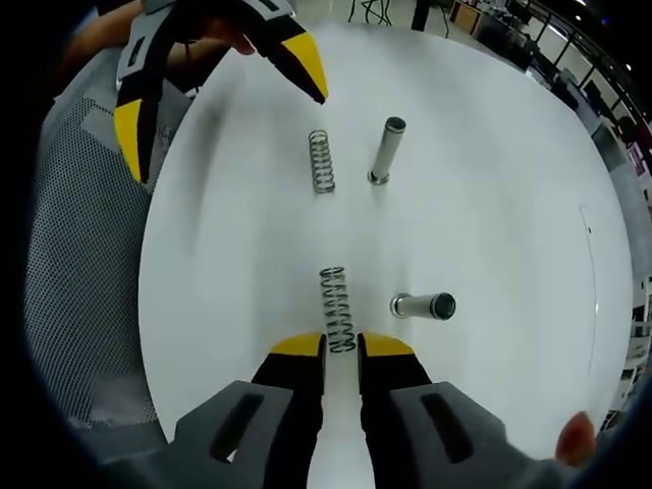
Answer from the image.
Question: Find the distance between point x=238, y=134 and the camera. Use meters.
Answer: The camera is 0.170 meters from point x=238, y=134.

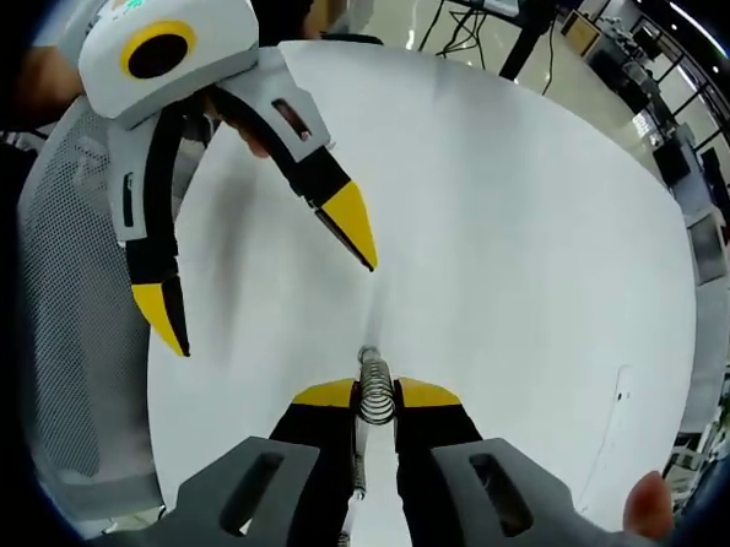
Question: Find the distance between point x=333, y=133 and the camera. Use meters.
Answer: The camera is 0.240 meters from point x=333, y=133.

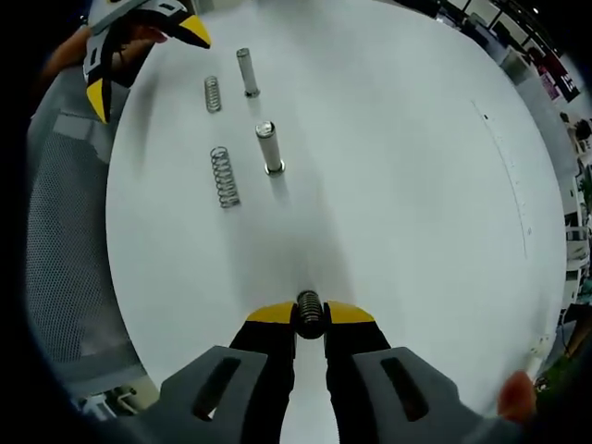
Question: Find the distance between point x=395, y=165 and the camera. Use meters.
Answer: The camera is 0.160 meters from point x=395, y=165.

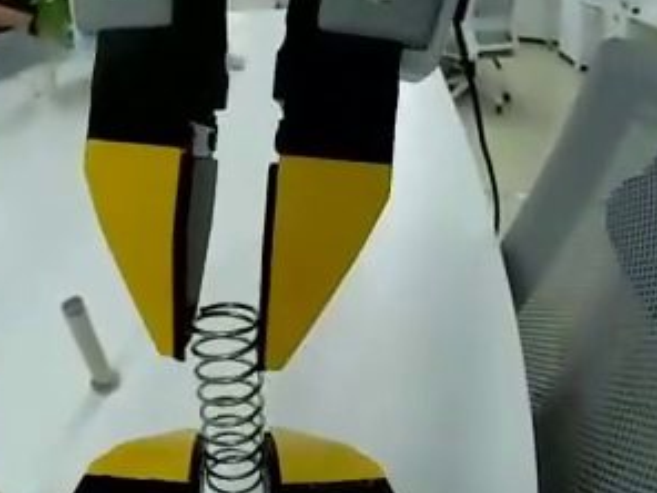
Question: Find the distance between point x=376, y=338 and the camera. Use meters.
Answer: The camera is 0.256 meters from point x=376, y=338.

